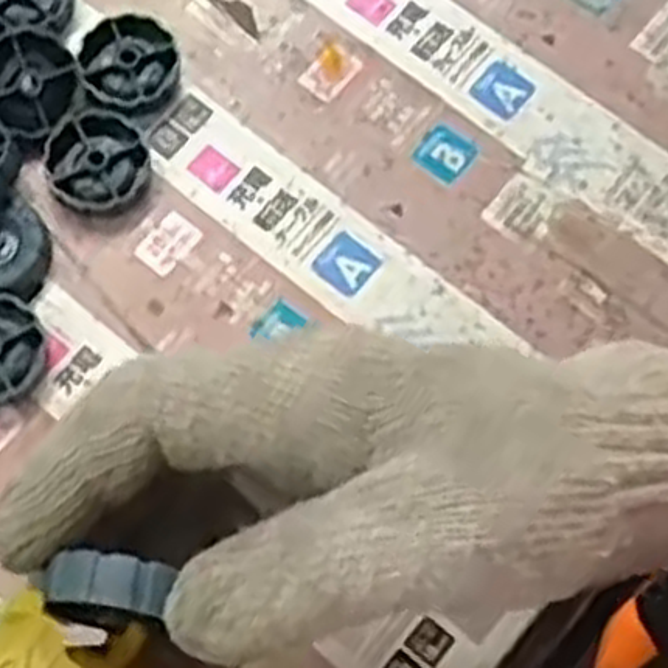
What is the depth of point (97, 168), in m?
0.415
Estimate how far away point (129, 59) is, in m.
0.427
